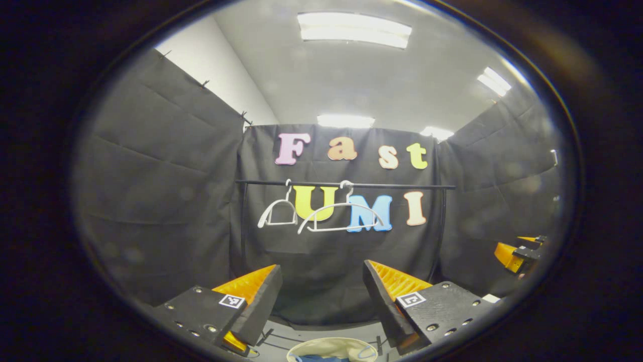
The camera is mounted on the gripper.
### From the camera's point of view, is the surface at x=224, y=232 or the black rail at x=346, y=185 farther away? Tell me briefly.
The surface at x=224, y=232 is more distant.

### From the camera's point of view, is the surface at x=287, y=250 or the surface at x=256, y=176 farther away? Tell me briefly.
The surface at x=256, y=176 is more distant.

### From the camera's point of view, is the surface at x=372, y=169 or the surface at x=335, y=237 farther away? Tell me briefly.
The surface at x=372, y=169 is more distant.

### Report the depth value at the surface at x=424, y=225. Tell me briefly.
That's 107 cm.

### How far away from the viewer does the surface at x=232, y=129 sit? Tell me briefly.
I'd say 118 cm.

